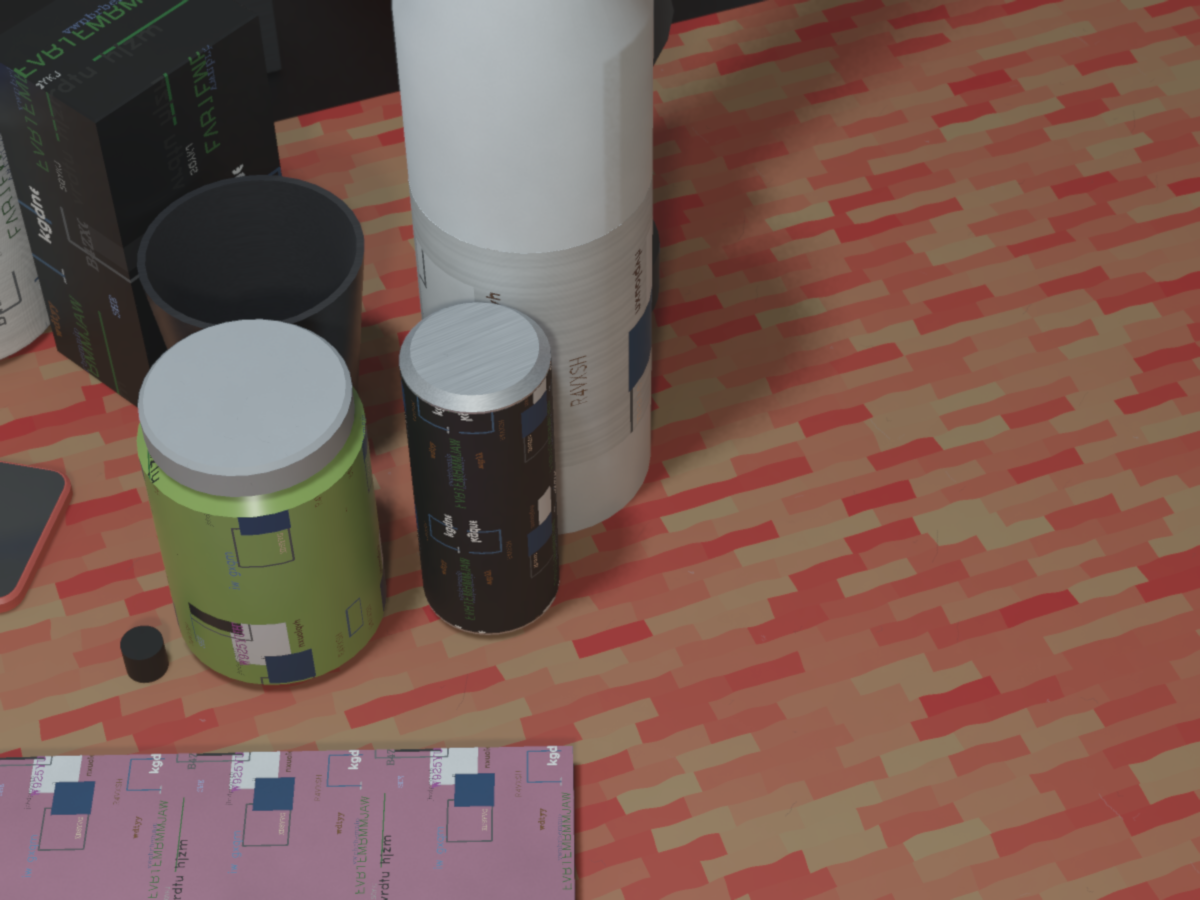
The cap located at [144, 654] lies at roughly 895 millimeters from the camera.
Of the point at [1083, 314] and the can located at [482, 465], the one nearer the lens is the can located at [482, 465].
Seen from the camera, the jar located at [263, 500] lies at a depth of 824 millimeters.
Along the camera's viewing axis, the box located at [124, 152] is 889 millimeters out.
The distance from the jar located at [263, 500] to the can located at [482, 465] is 77 millimeters.
